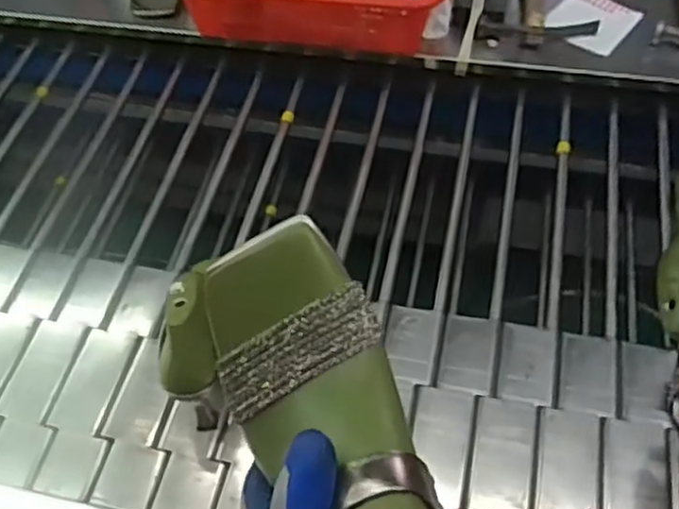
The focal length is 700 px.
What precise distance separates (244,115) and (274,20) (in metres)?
0.141

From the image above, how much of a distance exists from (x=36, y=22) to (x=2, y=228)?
444 millimetres

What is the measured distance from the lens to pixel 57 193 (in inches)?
38.55

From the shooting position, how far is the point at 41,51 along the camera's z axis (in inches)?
46.38

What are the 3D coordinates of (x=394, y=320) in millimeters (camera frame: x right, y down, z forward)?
(63, 79, 813)

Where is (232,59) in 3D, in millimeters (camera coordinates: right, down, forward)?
(-171, -306, 1134)

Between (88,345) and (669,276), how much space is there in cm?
66.4

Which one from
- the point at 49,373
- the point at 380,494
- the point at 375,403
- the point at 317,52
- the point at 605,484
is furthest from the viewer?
the point at 317,52

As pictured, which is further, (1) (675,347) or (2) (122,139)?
(2) (122,139)

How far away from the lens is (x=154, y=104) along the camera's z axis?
3.499 ft

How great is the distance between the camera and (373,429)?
313 millimetres

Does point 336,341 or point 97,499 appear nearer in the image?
point 336,341

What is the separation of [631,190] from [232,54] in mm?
693

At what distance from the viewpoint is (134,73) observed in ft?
3.655

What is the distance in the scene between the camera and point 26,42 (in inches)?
47.07

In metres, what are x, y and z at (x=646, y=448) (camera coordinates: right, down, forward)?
(0.319, 0.203, 0.724)

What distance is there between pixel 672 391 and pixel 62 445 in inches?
25.65

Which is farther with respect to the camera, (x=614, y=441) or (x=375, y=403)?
(x=614, y=441)

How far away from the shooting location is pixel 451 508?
67.4cm

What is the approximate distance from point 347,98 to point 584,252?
0.451 m

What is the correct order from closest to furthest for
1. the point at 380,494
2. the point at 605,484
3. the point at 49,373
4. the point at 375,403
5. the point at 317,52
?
the point at 380,494, the point at 375,403, the point at 605,484, the point at 49,373, the point at 317,52

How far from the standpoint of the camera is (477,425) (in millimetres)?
727

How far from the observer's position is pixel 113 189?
3.180 feet
